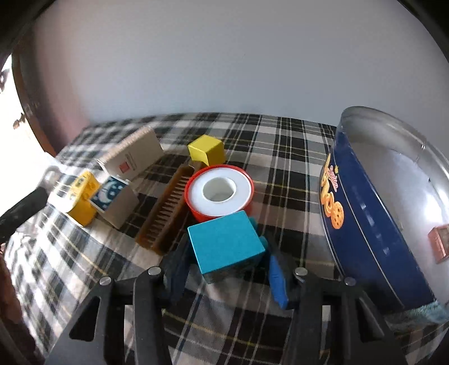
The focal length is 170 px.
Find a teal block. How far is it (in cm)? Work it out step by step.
Position in the image: (226, 245)
Edges: (195, 256), (257, 236)
Span in the image = sqrt((257 - 195)**2 + (256 - 236)**2) = 65 px
Actual span ~ 3.8 cm
Distance = focal length * actual span / span in the image = 170 * 3.8 / 65 = 9.9 cm
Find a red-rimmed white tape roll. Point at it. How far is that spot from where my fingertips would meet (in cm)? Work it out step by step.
Where the fingertips would meet: pixel (227, 240), depth ~ 12.9 cm
Red-rimmed white tape roll: pixel (219, 190), depth ~ 15.1 cm
Forward = object depth - fingertip depth = 15.1 - 12.9 = 2.2 cm
Right of the fingertips ~ -0.7 cm
Down from the fingertips ~ -3.9 cm
Total distance = sqrt(forward**2 + right**2 + down**2) = sqrt(2.2**2 + (-0.7)**2 + (-3.9)**2) = 4.5 cm
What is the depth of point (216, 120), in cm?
26.7
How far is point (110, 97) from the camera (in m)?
0.309
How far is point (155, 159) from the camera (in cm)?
20.8
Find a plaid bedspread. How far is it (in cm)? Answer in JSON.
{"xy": [229, 321], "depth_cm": 9.6}
